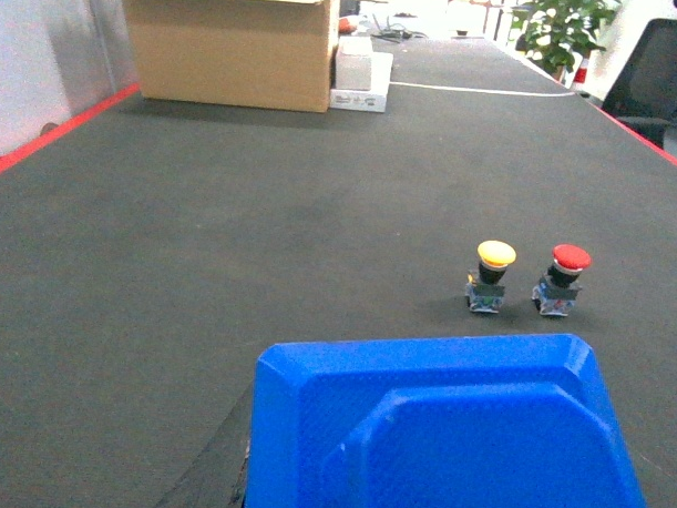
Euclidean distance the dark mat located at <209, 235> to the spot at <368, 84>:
672 millimetres.
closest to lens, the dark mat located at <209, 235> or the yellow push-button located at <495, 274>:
The yellow push-button.
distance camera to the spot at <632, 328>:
496 millimetres.
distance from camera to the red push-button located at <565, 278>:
478 millimetres.
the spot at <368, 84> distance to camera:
1113 millimetres.
